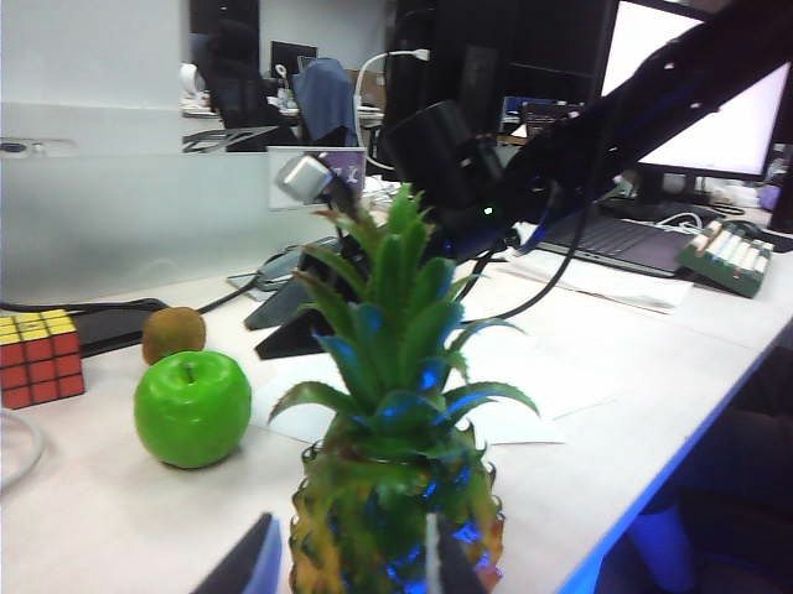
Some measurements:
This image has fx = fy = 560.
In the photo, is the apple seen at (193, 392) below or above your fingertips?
Above.

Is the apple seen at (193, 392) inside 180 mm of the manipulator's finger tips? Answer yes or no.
No.

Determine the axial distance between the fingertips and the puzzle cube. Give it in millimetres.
298 mm.

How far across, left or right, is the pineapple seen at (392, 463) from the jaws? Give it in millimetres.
Right by 2 mm.

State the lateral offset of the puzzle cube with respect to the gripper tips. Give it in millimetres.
Left by 278 mm.

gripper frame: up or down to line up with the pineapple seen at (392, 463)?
Down.

